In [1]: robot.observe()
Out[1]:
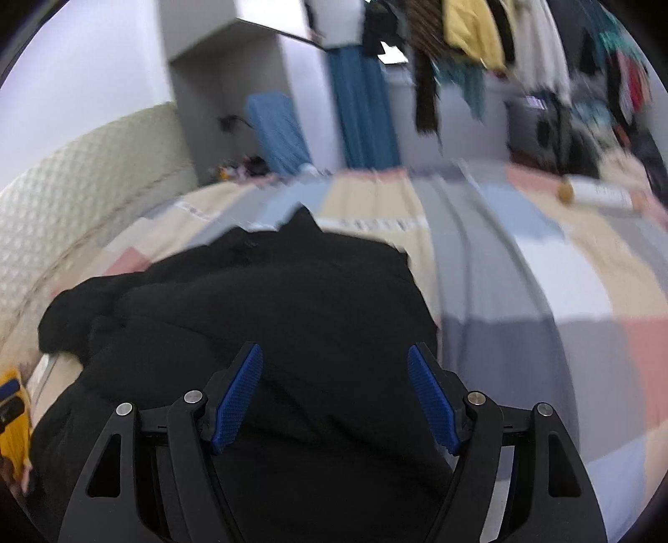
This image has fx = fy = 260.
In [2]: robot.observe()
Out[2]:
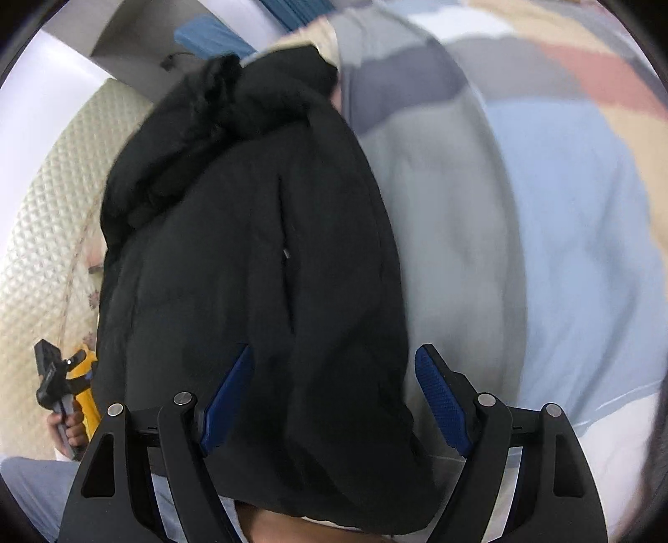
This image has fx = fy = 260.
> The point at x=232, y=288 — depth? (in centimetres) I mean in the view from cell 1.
20.0 centimeters
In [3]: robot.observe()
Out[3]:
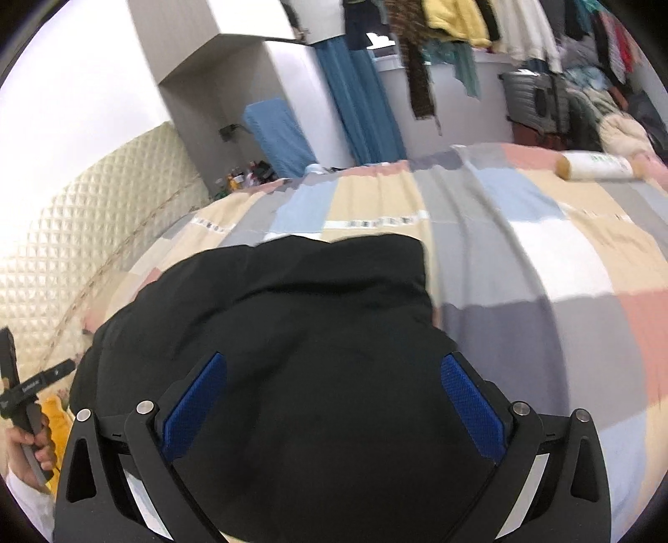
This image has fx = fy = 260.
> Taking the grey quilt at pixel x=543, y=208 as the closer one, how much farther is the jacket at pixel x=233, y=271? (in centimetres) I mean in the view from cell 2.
5.9 centimeters
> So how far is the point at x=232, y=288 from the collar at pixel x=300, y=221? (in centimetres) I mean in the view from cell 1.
23.1 centimeters
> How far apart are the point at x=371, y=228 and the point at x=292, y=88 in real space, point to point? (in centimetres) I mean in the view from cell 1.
106.2 centimeters
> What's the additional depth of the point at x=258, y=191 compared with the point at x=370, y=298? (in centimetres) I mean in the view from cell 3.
67.6 centimeters
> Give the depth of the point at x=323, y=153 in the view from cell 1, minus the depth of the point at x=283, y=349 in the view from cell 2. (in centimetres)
134.2 centimeters
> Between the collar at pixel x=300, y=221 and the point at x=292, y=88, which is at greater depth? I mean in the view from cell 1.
The point at x=292, y=88
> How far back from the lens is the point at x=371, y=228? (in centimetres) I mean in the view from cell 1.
46.2 centimeters
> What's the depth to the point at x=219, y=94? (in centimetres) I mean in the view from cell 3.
108.0 centimeters
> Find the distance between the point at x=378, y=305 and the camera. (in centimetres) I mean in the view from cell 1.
18.8 centimeters
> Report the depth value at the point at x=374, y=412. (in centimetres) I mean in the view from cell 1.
14.2 centimeters
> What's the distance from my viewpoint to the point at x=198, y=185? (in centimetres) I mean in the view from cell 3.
104.4 centimeters
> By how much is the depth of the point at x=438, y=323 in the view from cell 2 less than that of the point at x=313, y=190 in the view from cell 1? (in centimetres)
52.8 centimeters
